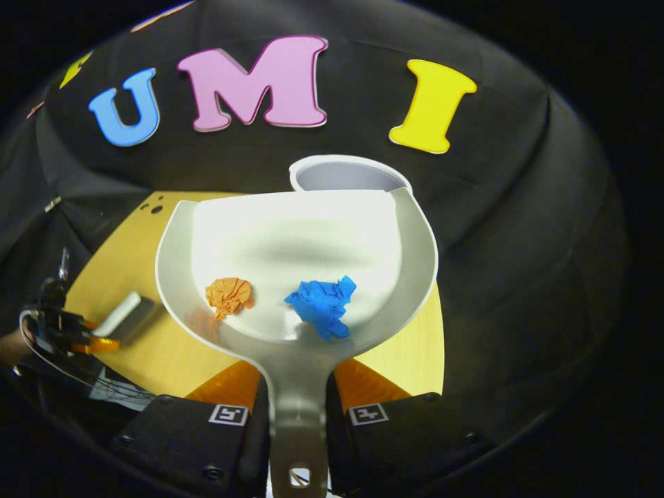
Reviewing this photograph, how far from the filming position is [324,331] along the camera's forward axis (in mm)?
141

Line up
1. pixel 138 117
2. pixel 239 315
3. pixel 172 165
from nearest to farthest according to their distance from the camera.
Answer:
1. pixel 239 315
2. pixel 138 117
3. pixel 172 165

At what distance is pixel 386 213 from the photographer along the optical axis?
0.190m

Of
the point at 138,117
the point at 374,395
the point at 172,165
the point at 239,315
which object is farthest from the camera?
the point at 172,165

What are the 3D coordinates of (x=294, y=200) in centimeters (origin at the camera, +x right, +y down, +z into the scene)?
(-3.1, -4.8, 18.6)

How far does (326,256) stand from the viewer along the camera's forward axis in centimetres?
17.2

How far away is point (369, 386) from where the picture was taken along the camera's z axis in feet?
0.291

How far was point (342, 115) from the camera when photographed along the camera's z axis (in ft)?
1.342

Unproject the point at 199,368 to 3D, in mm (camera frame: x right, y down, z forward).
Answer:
(-253, 273, 320)

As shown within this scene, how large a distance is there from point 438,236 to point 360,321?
663 mm

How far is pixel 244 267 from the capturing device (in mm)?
164

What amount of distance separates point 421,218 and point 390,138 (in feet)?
1.303

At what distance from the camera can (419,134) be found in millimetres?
418

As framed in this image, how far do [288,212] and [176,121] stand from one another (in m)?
0.557

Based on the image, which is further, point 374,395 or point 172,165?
point 172,165

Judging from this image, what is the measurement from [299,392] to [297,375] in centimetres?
1.2

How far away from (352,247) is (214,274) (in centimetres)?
11.5

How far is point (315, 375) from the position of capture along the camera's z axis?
0.321 feet

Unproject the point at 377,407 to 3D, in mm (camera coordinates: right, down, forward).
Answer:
(22, 70, 65)

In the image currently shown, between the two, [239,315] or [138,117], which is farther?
[138,117]

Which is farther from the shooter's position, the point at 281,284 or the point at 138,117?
the point at 138,117

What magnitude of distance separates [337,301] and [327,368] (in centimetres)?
5.8

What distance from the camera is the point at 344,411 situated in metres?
0.068
